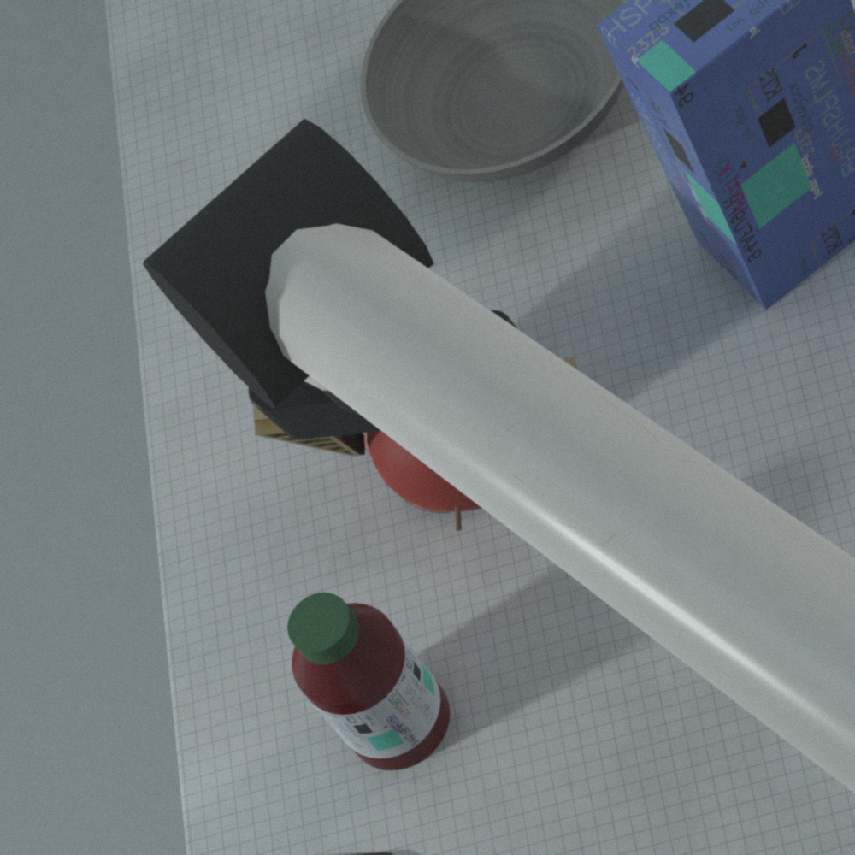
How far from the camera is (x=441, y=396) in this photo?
0.924 meters

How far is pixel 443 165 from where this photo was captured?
1.535 m

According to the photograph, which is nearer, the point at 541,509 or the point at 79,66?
the point at 541,509

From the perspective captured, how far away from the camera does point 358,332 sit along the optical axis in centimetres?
95.9

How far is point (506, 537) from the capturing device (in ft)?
4.678

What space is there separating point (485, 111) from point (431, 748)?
0.373 metres

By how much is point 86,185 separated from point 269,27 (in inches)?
40.17

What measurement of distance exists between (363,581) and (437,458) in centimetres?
51.6

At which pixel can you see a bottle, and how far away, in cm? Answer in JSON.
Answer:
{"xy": [367, 681], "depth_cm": 131.6}

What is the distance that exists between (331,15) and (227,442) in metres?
0.276

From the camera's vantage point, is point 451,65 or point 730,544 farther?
point 451,65

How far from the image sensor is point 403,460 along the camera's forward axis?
4.044ft

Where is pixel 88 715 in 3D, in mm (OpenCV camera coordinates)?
(-275, 234, 2354)

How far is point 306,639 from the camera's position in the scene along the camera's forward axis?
130.4 centimetres

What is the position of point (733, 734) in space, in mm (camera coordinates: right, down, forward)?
(141, 141, 1332)

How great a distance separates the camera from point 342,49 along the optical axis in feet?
5.325

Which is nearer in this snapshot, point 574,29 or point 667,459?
point 667,459

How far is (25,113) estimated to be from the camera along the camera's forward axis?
8.915 feet
